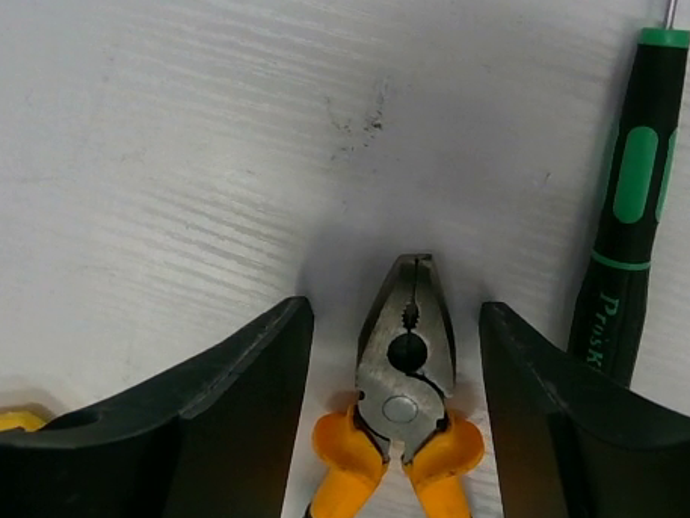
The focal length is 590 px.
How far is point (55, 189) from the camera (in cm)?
13.6
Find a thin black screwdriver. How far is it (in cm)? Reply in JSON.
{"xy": [612, 302], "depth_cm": 13.3}
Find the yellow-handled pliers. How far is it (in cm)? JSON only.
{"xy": [406, 349], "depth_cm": 14.2}
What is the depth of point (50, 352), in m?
0.154
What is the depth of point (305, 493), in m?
0.173
